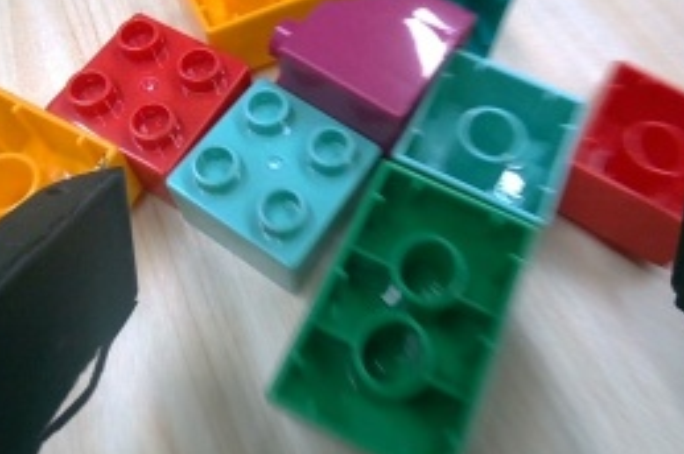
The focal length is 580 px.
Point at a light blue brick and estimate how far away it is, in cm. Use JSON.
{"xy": [270, 178], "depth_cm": 11.5}
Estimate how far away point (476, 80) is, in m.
0.127
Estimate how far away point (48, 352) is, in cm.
6.4
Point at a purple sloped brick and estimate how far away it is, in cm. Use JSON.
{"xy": [371, 56], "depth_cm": 11.6}
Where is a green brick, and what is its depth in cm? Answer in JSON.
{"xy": [415, 312], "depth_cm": 10.4}
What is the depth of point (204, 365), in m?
0.113
